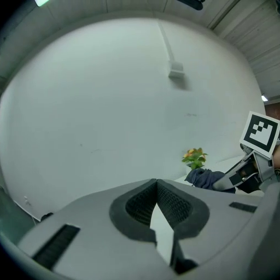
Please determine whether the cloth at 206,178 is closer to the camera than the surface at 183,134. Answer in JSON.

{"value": true}

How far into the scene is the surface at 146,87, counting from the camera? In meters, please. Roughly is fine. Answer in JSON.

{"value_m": 0.37}

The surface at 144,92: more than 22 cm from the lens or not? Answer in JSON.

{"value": true}

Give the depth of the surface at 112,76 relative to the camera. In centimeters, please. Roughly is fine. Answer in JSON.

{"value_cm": 37}

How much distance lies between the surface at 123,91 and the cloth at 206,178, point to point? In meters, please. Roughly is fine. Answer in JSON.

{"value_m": 0.47}

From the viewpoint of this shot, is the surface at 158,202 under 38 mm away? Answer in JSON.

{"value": false}

